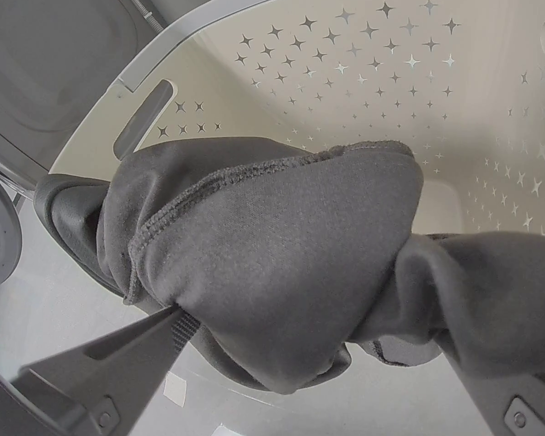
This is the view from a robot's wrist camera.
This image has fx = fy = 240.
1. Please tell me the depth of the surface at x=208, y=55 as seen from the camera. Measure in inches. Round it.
roughly 10 inches
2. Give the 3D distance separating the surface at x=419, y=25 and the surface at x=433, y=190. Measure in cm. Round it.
roughly 27 centimeters
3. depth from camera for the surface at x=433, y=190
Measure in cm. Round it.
roughly 34 centimeters
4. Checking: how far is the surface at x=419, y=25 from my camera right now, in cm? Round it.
roughly 15 centimeters
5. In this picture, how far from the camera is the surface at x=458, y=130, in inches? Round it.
roughly 9 inches
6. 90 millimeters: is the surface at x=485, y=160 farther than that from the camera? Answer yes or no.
yes
